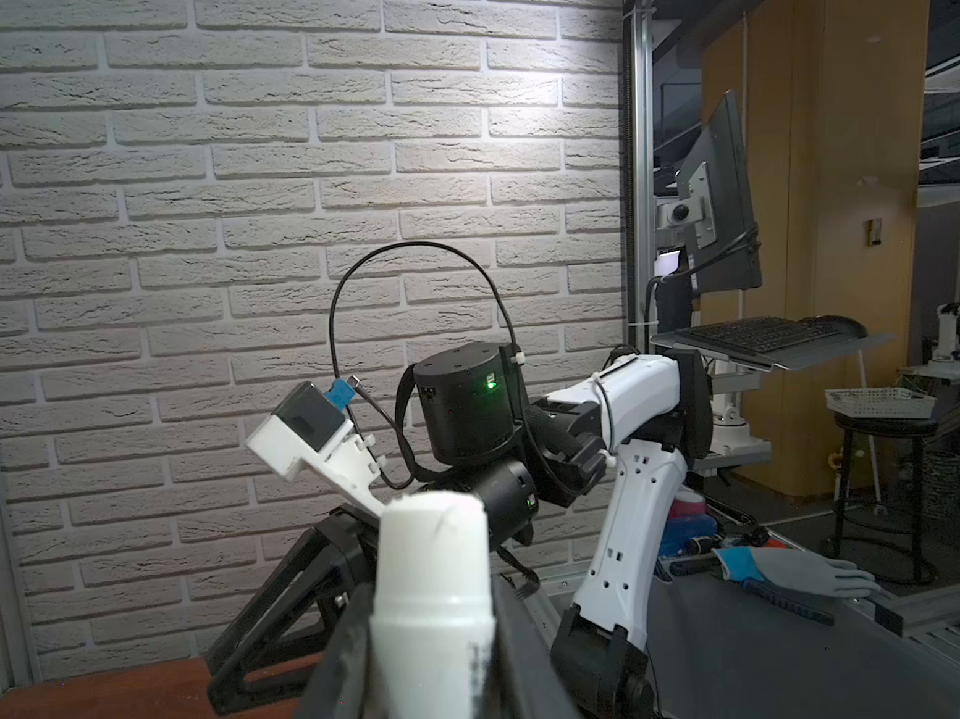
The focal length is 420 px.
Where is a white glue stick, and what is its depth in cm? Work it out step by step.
Pixel: (433, 604)
Edge pixels: (374, 605), (491, 605)
Size in the image = 491 - 374 = 117 px
Real size ≈ 2.1 cm
Distance from the camera = focal length * real size / size in the image = 420 * 2.1 / 117 = 7.5 cm
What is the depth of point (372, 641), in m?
0.076
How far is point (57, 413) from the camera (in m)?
0.613
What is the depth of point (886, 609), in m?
0.594
